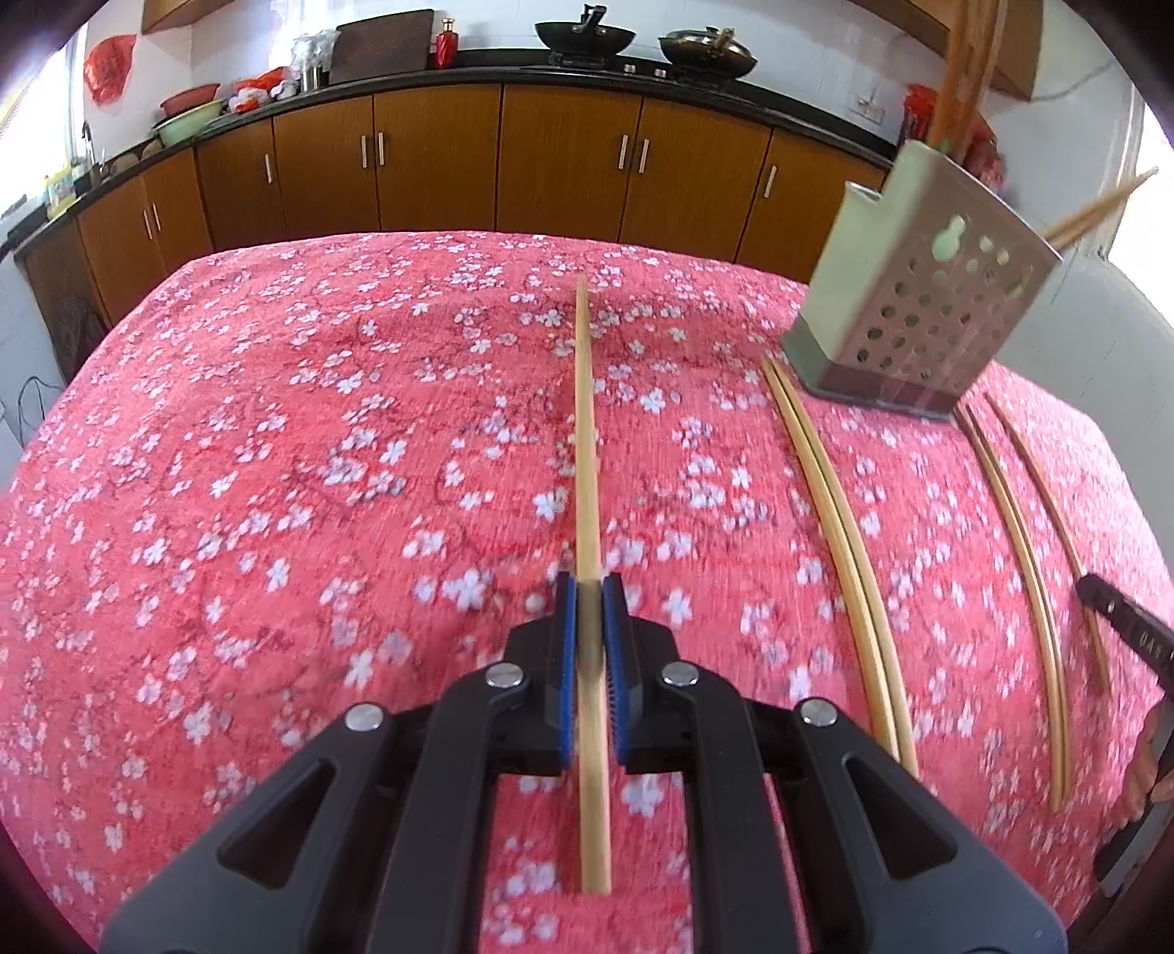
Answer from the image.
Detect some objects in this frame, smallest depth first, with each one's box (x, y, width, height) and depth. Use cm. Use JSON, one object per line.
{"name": "wooden cabinet", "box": [273, 96, 106, 142], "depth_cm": 97.1}
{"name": "wooden cabinet", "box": [373, 85, 129, 146], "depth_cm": 99.6}
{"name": "wooden cabinet", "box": [497, 86, 144, 155], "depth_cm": 103.6}
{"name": "wooden cabinet", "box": [621, 99, 149, 162], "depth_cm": 107.8}
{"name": "wooden cabinet", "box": [737, 130, 148, 153], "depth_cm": 109.7}

